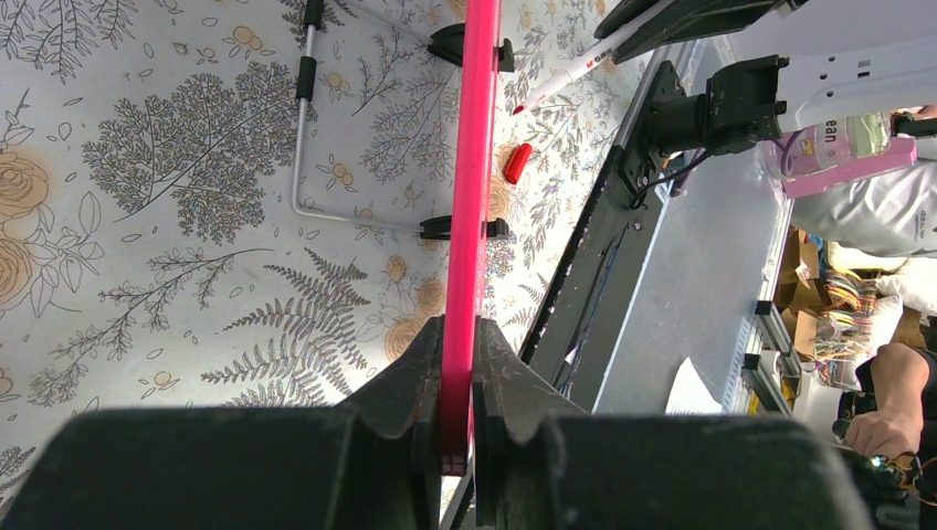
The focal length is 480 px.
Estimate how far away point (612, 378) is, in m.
0.547
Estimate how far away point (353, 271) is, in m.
0.330
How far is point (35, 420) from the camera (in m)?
0.221
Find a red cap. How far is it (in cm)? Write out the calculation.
Position in the image: (522, 154)
Opposite edges: (508, 182), (526, 142)
Apparent size = √((526 − 508)² + (182 − 142)²) = 44 px
Real size ≈ 4.2 cm
Depth = focal length × real size ÷ apparent size = 480 × 4.2 ÷ 44 = 45.8 cm
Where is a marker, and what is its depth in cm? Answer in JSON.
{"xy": [600, 52], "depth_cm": 24.5}
